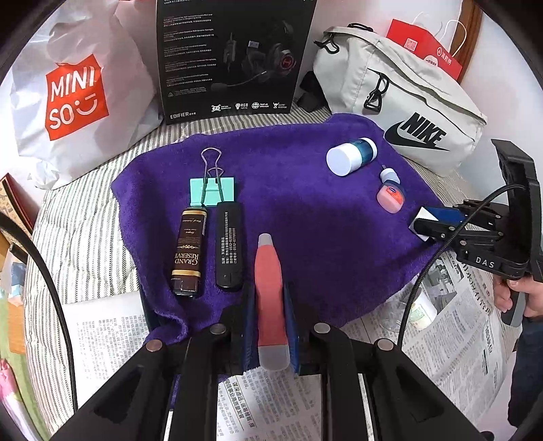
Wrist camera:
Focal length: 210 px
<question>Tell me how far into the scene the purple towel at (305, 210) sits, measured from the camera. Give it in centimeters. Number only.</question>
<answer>20.2</answer>
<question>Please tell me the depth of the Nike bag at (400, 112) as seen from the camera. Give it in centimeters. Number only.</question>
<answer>23.7</answer>
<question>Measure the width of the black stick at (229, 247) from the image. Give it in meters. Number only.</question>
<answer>0.022</answer>
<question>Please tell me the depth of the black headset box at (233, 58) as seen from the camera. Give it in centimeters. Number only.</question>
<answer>20.5</answer>
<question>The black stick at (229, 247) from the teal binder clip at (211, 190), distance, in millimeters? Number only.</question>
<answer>60</answer>
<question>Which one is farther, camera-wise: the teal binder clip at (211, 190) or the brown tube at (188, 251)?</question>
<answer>teal binder clip</answer>
